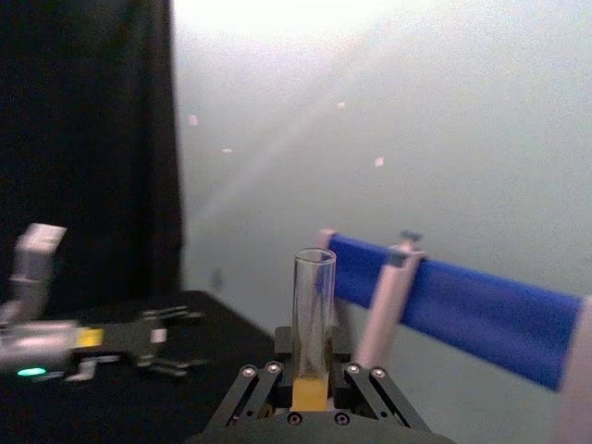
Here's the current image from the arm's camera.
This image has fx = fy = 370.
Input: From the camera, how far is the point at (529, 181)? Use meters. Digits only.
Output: 0.372
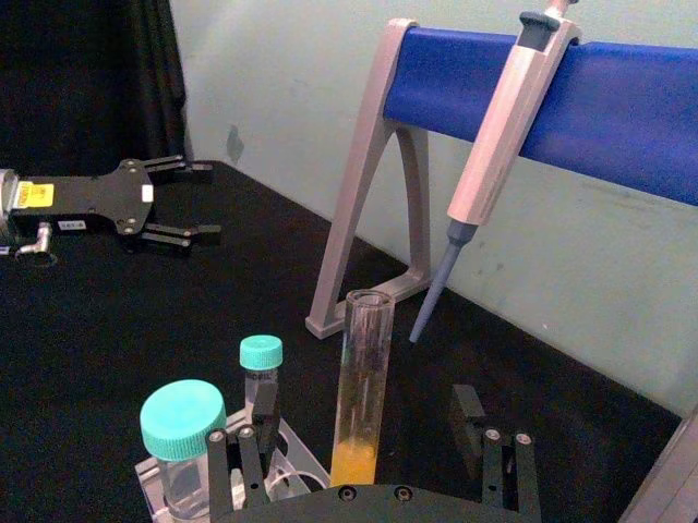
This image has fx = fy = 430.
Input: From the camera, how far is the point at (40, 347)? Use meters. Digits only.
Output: 0.383
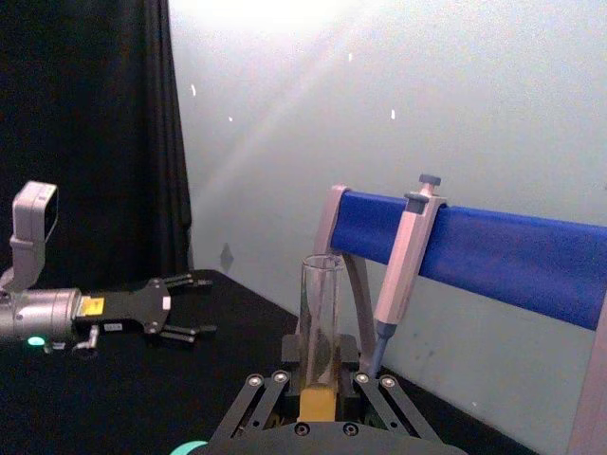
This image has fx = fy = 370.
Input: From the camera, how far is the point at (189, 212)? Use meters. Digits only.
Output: 1.060
